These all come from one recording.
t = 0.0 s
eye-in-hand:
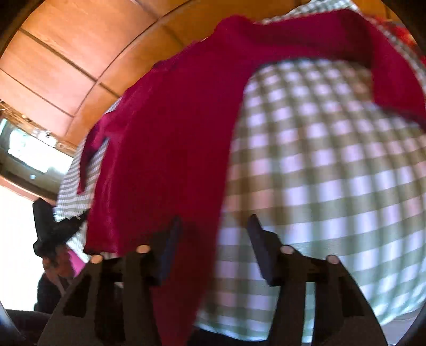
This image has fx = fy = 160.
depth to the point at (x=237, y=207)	5.1 inches.
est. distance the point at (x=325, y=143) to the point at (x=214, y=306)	6.5 inches.
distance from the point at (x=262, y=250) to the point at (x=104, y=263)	3.4 inches.
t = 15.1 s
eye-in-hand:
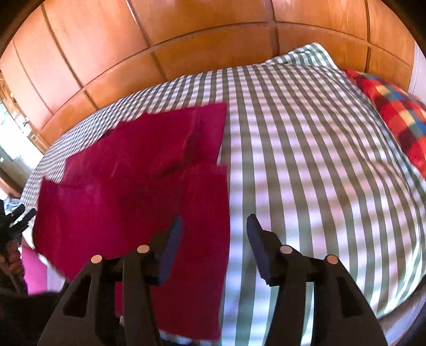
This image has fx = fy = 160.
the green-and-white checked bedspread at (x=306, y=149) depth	8.4 inches.
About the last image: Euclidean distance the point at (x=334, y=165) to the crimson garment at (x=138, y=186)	11.2 inches.
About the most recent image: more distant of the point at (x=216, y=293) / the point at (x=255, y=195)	The point at (x=255, y=195).
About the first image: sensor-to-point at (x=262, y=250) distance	3.2 inches.
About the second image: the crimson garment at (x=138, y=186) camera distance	8.6 inches.
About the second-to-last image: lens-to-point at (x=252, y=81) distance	7.5 inches.
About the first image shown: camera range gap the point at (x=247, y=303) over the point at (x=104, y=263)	1.2 inches.
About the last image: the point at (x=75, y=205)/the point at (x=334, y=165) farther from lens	The point at (x=75, y=205).
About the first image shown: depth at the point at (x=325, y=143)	4.4 inches.
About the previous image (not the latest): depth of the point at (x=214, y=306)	4.1 inches.
